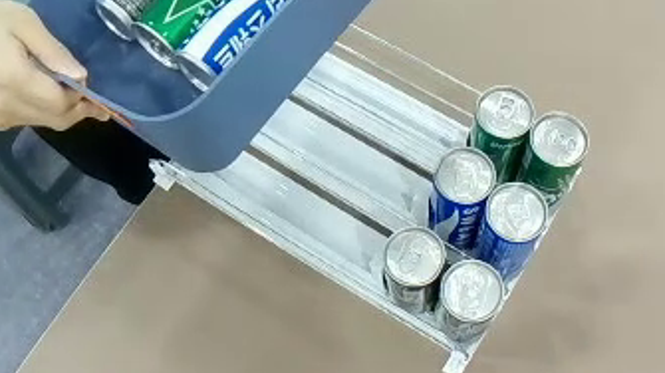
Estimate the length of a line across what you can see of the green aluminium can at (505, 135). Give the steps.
Actual span: about 4.8 cm
Edges: (473, 128), (527, 141)
Span in the image = sqrt((527 - 473)^2 + (141 - 128)^2) = 56 px
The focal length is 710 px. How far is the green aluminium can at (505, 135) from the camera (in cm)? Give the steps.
Distance = focal length * actual span / span in the image = 710 * 4.8 / 56 = 60.9 cm
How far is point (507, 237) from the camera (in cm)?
56.3
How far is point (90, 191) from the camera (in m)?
1.765
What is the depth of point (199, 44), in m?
0.517
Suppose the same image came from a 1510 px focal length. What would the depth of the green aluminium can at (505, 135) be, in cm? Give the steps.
Distance = focal length * actual span / span in the image = 1510 * 4.8 / 56 = 129.4 cm
